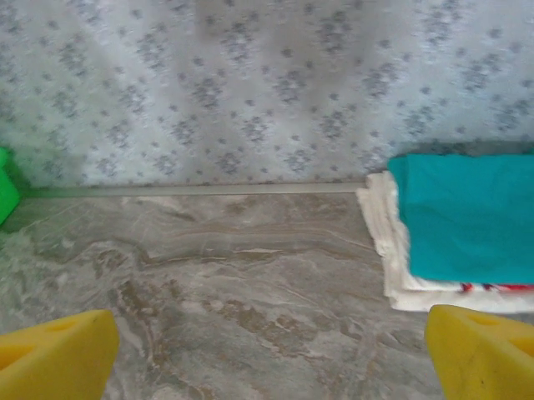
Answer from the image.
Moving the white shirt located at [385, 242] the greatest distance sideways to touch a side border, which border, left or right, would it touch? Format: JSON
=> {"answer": "left"}
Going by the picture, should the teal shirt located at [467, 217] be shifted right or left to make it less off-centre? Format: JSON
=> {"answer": "left"}
